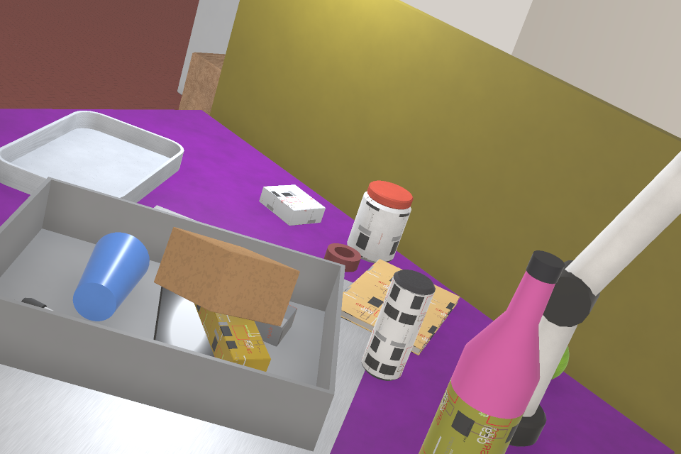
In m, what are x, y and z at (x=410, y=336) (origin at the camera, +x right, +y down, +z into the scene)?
(0.084, 0.132, 1.090)

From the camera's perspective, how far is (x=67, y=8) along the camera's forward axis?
4637mm

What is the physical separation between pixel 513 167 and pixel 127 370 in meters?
0.683

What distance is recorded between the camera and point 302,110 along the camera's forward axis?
1.654m

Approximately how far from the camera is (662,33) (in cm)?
462.1

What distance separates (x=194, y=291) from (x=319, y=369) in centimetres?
18.9

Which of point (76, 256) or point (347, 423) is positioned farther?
point (76, 256)

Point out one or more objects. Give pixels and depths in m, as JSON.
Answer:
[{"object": "jar", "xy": [380, 221], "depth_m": 1.378}, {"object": "tray", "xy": [91, 157], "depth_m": 1.438}]

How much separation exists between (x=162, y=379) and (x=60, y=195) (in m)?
0.361

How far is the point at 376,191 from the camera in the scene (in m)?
1.374

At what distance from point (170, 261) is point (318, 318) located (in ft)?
0.836

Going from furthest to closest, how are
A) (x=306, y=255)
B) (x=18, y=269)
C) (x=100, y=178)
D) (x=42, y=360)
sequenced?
(x=100, y=178) → (x=306, y=255) → (x=18, y=269) → (x=42, y=360)

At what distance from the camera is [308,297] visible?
1.212 metres

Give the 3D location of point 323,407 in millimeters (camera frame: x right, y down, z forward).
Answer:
(-17, 185, 929)

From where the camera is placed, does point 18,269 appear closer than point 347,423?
No

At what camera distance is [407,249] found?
4.952 feet

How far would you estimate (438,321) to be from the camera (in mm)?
1277

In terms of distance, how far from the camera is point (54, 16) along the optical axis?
444.4cm
